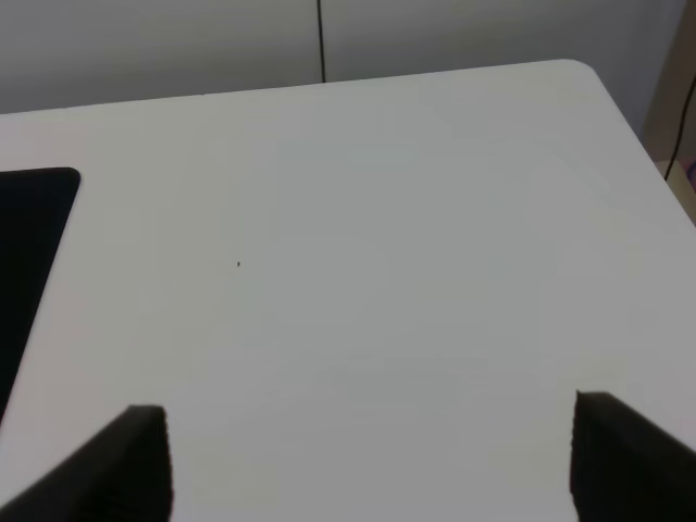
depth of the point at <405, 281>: 49.1cm.
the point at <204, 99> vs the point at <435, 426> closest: The point at <435, 426>.
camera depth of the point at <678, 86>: 83.0cm.
